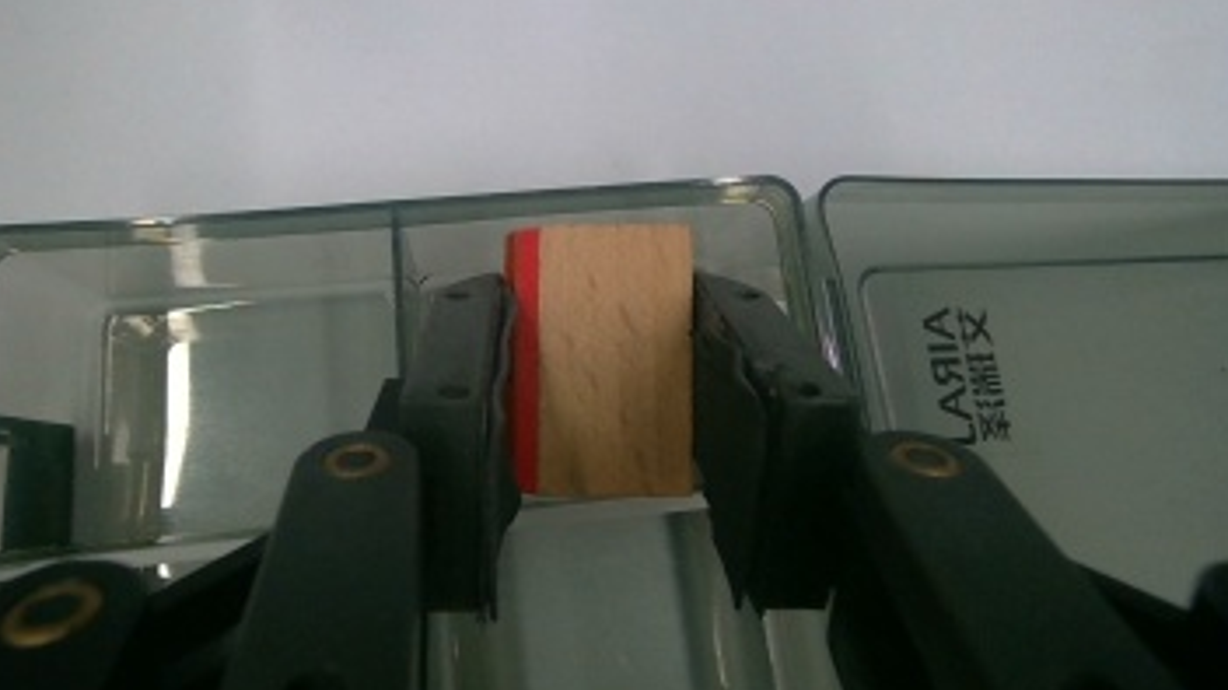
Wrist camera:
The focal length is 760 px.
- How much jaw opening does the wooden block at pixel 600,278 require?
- approx. 0.8 in
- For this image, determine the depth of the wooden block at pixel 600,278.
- approx. 3.4 in
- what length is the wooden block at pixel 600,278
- approx. 1.2 in
